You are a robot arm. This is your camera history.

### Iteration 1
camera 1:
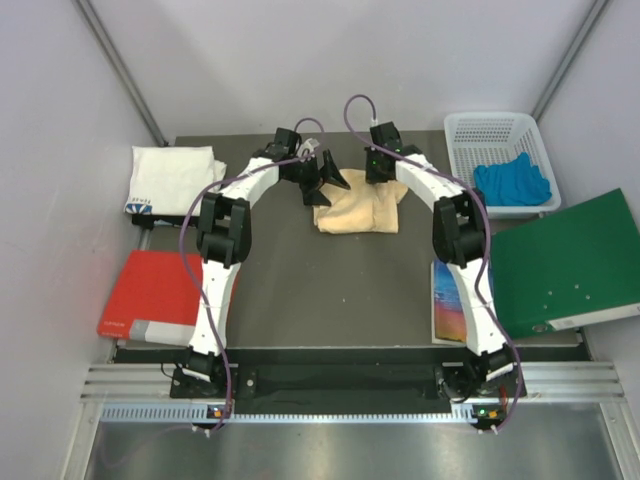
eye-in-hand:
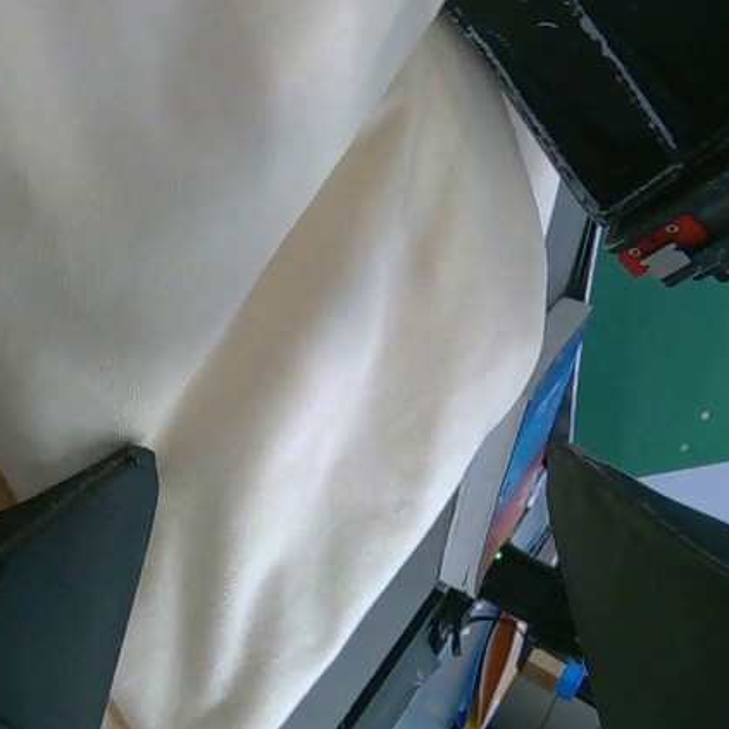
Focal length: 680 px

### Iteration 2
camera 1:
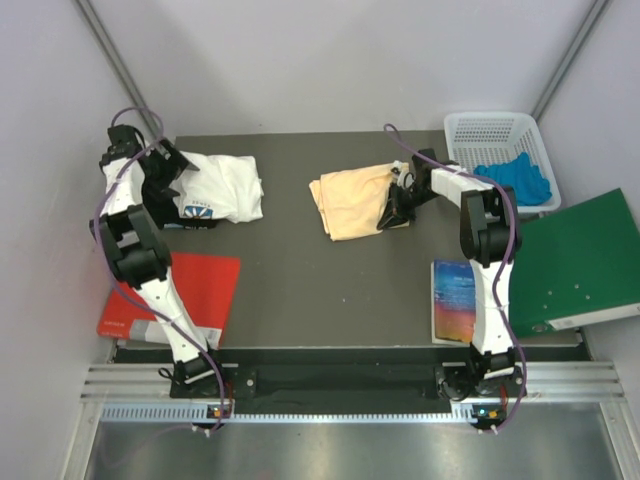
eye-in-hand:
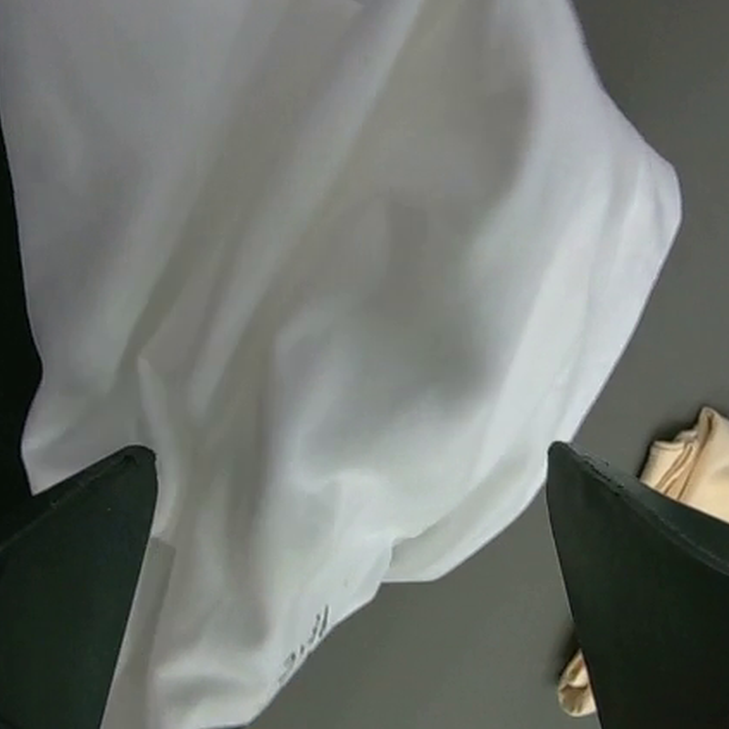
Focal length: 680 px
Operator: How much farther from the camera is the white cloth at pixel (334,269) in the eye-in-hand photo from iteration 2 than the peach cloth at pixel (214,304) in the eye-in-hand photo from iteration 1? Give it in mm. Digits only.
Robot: 45
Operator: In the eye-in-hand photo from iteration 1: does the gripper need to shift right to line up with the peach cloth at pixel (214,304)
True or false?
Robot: false
